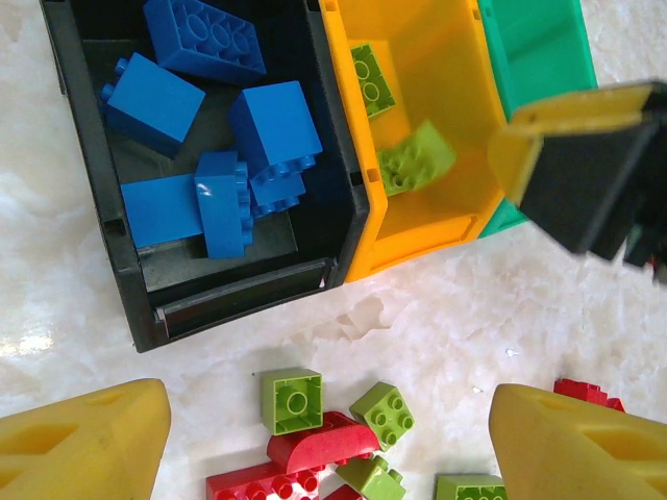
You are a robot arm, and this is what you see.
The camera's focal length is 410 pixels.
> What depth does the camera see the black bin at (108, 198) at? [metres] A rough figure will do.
0.15 m.
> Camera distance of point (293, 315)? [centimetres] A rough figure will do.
27 cm.
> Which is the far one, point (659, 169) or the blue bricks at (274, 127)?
The blue bricks at (274, 127).
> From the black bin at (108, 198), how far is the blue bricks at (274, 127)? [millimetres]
84 mm.
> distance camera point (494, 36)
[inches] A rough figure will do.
10 in.
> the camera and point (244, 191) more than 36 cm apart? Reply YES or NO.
NO.
